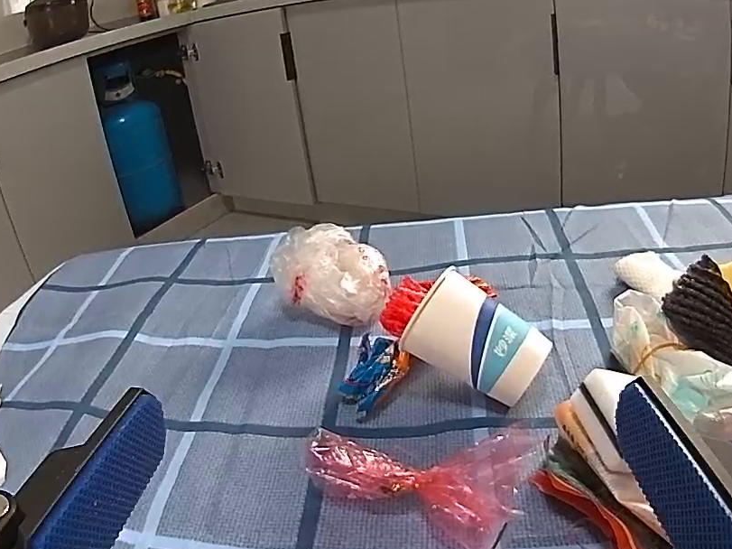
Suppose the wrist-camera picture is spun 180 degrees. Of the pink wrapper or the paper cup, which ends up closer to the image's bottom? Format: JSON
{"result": "the paper cup"}
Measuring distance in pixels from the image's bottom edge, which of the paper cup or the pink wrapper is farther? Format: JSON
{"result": "the paper cup"}
